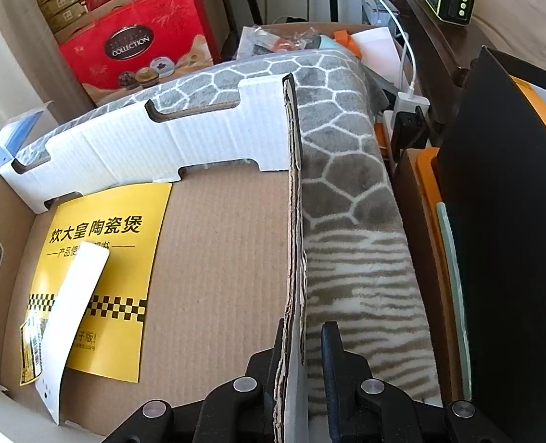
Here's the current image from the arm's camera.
- camera depth of the white paper strip at (x=74, y=317): 13.1 centimetres.
- the orange box at (x=425, y=182) z distance from camera: 22.4 centimetres.
- farthest of the spot at pixel (x=311, y=306) and the open cardboard box at (x=218, y=245): The open cardboard box at (x=218, y=245).
- the large black panel at (x=531, y=269) depth: 9.5 centimetres.
